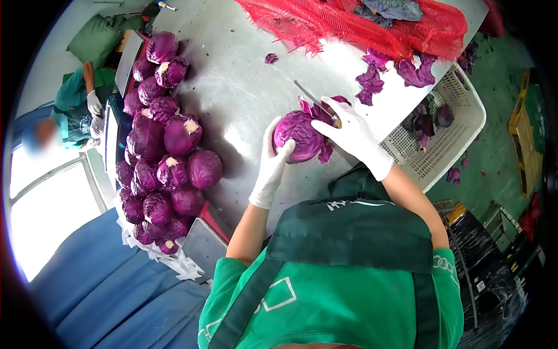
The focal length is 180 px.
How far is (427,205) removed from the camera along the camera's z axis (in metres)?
0.230

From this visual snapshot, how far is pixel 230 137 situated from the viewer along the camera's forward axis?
49.8cm

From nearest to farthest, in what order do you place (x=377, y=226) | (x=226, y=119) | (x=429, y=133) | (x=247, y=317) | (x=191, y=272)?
(x=247, y=317) → (x=377, y=226) → (x=226, y=119) → (x=429, y=133) → (x=191, y=272)

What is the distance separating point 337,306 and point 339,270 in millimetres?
44

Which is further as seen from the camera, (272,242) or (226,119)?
(226,119)

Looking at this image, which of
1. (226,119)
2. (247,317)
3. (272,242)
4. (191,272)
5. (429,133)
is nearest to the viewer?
(247,317)

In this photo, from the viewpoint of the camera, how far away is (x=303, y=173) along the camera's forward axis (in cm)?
47.0

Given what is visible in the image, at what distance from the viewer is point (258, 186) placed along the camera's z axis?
14.43 inches

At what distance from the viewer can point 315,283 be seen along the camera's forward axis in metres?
0.167

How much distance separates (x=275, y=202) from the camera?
0.526 meters

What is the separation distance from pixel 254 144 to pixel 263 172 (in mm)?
157

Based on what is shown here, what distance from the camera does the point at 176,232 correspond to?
1.873ft

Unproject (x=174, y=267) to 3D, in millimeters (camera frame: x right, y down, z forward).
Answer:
(-644, 538, 815)

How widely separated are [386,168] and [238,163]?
0.405 m

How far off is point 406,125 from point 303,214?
30.82 inches

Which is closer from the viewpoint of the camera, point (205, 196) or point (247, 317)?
point (247, 317)

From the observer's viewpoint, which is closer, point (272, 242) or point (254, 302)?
point (254, 302)

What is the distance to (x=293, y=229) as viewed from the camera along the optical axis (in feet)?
0.787

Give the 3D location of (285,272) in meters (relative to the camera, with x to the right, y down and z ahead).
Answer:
(0.002, 0.114, 0.190)

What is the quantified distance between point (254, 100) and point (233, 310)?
0.447m

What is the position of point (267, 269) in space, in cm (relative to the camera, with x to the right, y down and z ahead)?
(-2.0, 11.6, 19.9)

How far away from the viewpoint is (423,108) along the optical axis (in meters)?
0.613

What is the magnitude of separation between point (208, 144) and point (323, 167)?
361 millimetres
